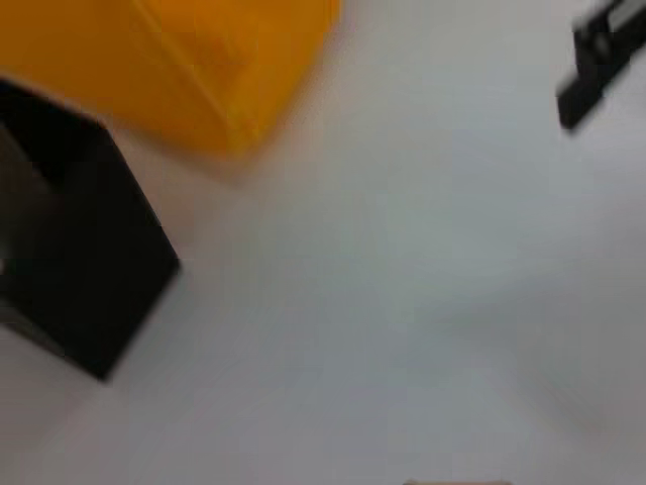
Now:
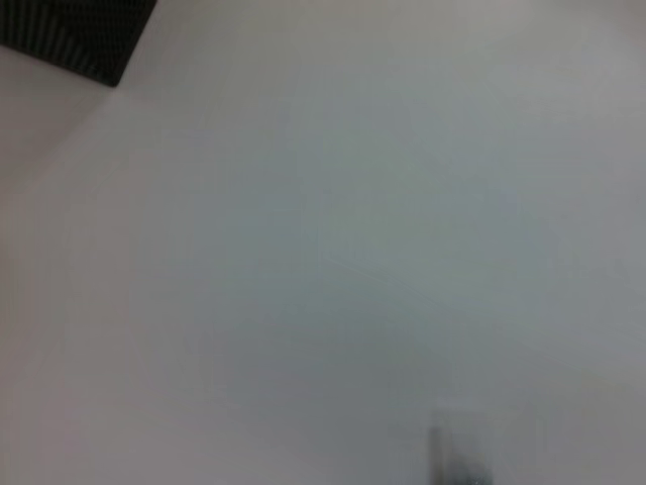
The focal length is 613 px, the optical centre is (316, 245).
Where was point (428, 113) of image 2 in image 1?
[315, 413]
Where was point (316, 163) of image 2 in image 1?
[227, 443]
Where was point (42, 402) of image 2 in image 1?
out of view
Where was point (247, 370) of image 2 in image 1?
out of view
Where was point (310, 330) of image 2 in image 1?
out of view
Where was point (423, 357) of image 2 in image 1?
out of view
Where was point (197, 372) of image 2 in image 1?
out of view
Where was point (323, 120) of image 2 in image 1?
[238, 411]
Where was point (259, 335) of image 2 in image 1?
out of view
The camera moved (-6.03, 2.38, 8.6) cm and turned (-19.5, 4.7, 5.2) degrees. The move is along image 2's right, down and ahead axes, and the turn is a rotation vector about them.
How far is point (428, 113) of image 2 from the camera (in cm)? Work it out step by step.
Same point in image 1: (315, 413)
Lens distortion: small
With the camera's turn undone = (315, 413) rotated by (19.5, -4.7, -5.2) degrees = (270, 202)
Shift in x = 270 − 428 = -158 px
Pixels from centre = 270 − 316 = -46 px
Depth = (focal length × move right − pixels from centre × move ahead) / shift = (613 × (-6.03) − (-46) × 8.6) / (-158) = (-3696.39 − (-395.6)) / (-158) = -3300.79 / (-158) = 20.9 cm
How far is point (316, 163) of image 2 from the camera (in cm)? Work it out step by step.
Same point in image 1: (227, 443)
Lens distortion: small
With the camera's turn undone = (227, 443) rotated by (19.5, -4.7, -5.2) degrees = (189, 238)
Shift in x = 189 − 316 = -127 px
Pixels from centre = 189 − 316 = -127 px
Depth = (focal length × move right − pixels from centre × move ahead) / shift = (613 × (-6.03) − (-127) × 8.6) / (-127) = (-3696.39 − (-1092.2)) / (-127) = -2604.19 / (-127) = 20.5 cm
